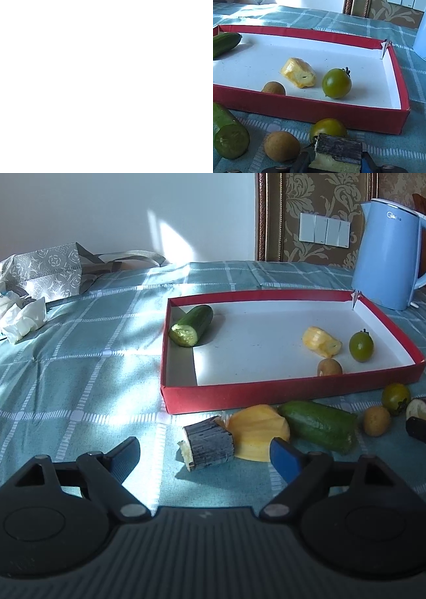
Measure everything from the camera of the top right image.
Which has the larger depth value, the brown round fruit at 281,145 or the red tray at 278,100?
The red tray.
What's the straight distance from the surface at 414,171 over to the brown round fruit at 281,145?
That's roughly 5.1 in.
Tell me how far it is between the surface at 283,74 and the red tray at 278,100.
Around 2.8 in.
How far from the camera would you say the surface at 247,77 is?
I'd say 11.4 in.
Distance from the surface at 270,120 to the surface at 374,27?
16.9 in
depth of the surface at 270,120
Maybe 9.0 in.
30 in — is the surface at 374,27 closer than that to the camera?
yes
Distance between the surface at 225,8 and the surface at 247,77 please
Around 16.6 in.
